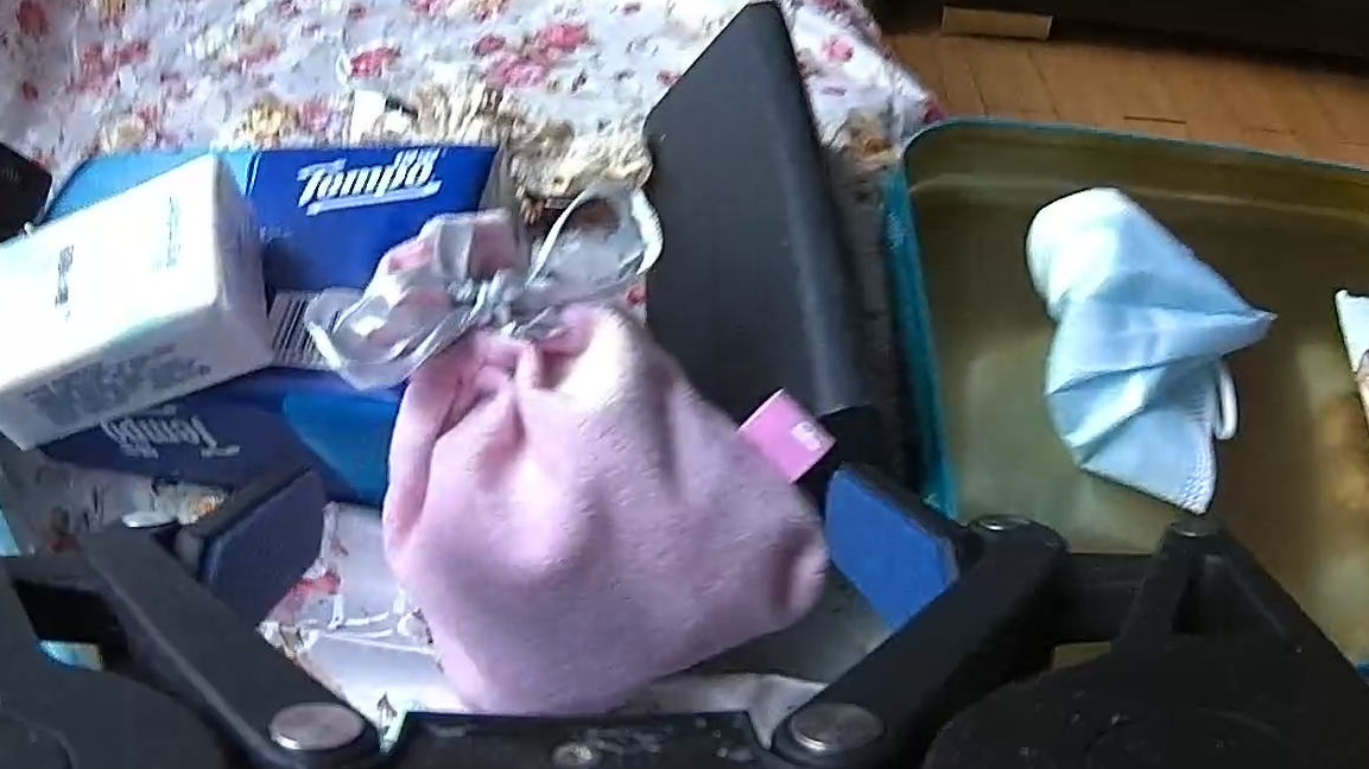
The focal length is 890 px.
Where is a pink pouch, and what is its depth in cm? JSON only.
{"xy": [584, 509], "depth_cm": 15.2}
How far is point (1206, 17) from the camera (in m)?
0.913
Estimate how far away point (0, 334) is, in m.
0.176
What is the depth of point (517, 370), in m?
0.170
